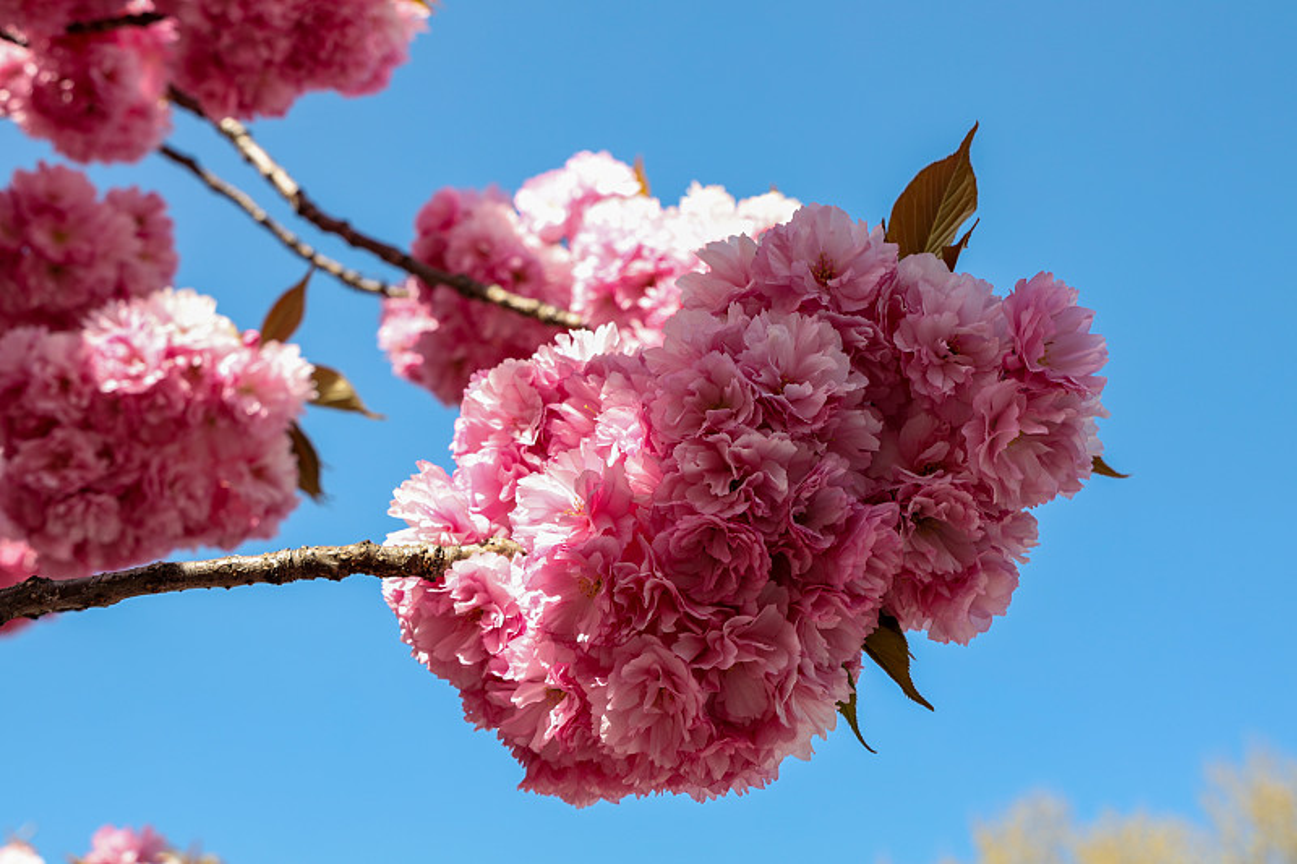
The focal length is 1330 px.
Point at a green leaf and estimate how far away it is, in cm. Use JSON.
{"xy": [936, 203], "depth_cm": 45.7}
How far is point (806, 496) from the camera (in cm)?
37.6
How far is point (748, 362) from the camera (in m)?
0.386
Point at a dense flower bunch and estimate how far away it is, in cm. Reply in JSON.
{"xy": [741, 503], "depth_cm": 37.2}
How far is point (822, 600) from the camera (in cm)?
37.7
